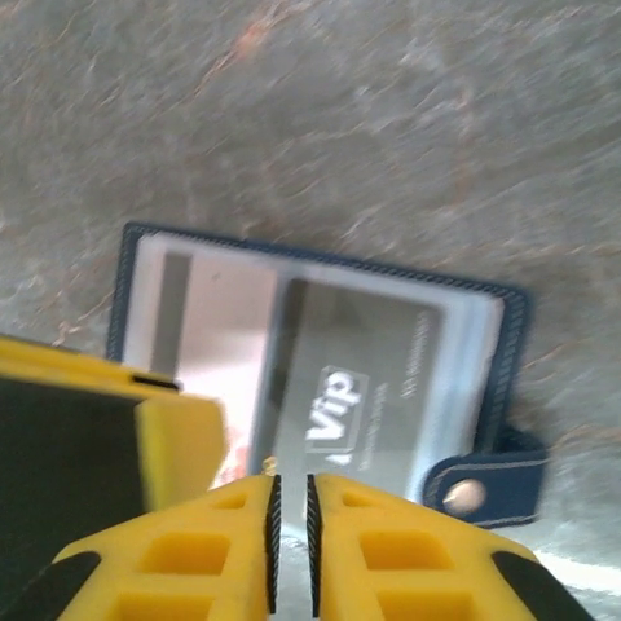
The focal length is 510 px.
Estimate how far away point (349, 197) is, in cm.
17.7
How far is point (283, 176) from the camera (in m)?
0.188
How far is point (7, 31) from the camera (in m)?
0.247
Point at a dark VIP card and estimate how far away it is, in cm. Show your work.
Position in the image: (357, 352)
Endpoints: (269, 389), (427, 415)
Span in the image = √((427 − 269)² + (415 − 389)²) = 160 px
Actual span ≈ 5.6 cm
Depth = focal length × actual span / span in the image = 510 × 5.6 / 160 = 17.9 cm
